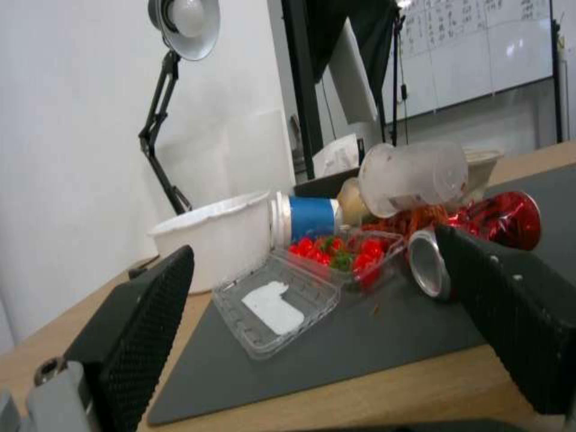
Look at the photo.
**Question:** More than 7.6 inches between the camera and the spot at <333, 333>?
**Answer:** yes

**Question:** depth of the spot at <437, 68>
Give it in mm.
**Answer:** Estimated at 2494 millimeters.

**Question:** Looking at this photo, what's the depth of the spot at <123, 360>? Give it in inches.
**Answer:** 2.8 inches.

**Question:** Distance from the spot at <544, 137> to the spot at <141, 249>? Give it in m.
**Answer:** approx 3.613 meters

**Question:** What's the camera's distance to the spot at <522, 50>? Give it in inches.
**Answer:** Somewhere near 97.4 inches.

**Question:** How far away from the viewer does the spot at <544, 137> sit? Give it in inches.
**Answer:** The spot at <544, 137> sits about 111.9 inches away.

